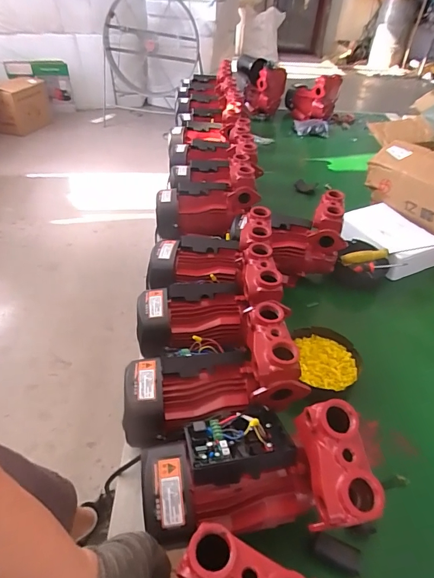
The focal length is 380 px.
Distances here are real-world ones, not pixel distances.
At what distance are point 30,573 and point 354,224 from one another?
2.973 feet

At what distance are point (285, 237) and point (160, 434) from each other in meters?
0.492

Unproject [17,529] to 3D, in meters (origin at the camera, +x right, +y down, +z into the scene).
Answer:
(-0.141, 0.169, 0.268)

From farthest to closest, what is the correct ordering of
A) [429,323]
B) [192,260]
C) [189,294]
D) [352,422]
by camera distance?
1. [429,323]
2. [192,260]
3. [189,294]
4. [352,422]

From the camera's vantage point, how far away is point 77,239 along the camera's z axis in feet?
7.017

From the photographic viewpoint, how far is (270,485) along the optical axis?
1.470 ft

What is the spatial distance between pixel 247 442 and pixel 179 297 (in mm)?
279

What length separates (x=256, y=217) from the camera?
719 millimetres

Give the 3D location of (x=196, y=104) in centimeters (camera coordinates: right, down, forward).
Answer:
(-7.3, -65.8, 136.0)

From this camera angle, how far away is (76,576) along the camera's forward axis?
0.283 metres

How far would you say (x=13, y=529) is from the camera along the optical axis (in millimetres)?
267

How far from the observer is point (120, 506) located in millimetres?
537

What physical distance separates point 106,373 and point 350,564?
1226mm

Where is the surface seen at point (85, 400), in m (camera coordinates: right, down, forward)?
(-0.503, 0.426, 1.455)

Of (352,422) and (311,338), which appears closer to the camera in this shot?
(352,422)

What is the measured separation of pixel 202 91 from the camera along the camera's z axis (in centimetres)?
152.3

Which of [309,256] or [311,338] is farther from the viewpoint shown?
[309,256]

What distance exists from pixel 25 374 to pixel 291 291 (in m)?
1.197

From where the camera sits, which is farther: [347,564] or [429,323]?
[429,323]

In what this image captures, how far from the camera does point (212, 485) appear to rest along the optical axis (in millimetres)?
440

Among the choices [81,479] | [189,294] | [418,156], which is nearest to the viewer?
[189,294]

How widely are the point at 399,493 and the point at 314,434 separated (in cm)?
26.2

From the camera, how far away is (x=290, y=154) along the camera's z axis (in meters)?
1.523
